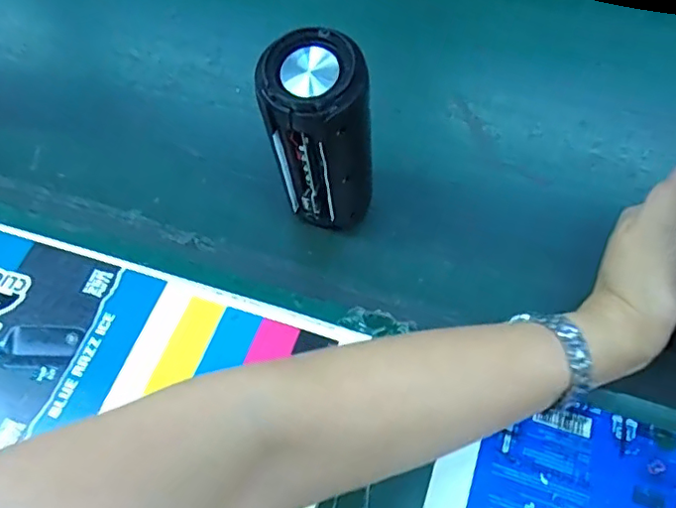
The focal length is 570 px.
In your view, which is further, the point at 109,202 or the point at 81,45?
the point at 81,45

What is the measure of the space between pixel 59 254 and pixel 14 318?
53 mm

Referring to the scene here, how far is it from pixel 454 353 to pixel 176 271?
22.1 centimetres

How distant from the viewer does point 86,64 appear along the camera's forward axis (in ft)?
1.72

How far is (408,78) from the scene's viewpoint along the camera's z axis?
18.91 inches

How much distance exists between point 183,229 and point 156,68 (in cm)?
18.3

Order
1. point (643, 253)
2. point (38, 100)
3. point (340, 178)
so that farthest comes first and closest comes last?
point (38, 100) > point (340, 178) > point (643, 253)

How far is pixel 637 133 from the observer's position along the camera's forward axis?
443 millimetres

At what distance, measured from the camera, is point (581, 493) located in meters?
0.32

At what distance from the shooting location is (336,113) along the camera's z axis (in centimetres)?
30.8

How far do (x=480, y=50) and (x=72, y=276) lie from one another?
385 millimetres

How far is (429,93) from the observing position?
0.48m

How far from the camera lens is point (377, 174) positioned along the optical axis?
17.38 inches

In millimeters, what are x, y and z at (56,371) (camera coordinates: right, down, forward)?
(-184, 77, 372)

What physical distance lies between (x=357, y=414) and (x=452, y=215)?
21.7 centimetres

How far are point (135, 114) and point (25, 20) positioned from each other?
0.581 feet

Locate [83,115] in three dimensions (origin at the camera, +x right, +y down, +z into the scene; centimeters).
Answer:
(-22.1, -12.0, 49.3)

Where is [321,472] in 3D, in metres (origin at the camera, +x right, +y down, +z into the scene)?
(-0.007, 0.097, 0.253)

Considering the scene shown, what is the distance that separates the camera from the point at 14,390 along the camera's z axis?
370 mm

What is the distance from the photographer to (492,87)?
0.48 metres

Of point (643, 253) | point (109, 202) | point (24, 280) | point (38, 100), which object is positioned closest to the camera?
point (643, 253)

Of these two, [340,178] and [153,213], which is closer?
[340,178]

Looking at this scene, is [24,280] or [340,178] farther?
[24,280]
